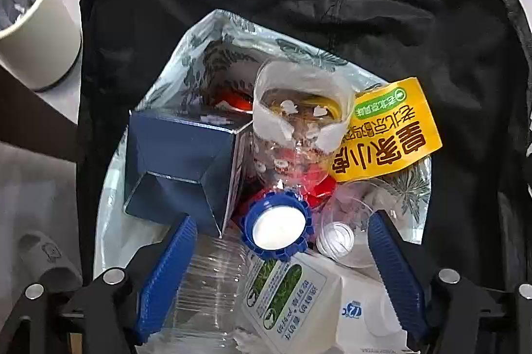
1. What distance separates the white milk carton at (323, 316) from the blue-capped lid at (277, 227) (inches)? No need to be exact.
3 in.
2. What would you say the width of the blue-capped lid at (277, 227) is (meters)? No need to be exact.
0.05 m.
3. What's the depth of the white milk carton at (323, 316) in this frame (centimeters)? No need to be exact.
15 cm.
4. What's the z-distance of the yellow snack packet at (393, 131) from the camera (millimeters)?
193 mm.
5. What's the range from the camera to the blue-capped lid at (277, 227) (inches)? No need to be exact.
8 in.
